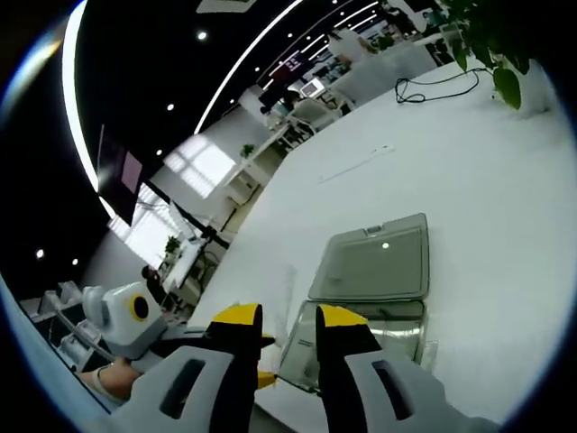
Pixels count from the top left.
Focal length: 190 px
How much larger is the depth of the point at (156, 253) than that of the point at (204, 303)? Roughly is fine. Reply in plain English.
Depth difference is 301 cm.

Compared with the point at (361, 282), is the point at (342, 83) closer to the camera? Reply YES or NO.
NO

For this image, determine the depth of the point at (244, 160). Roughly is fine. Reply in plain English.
396 cm.

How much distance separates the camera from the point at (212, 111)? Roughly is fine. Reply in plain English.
Maybe 460 cm.

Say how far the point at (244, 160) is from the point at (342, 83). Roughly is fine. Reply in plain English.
The distance is about 304 cm.

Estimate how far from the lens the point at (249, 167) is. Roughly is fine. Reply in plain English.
It's roughly 378 cm from the lens.

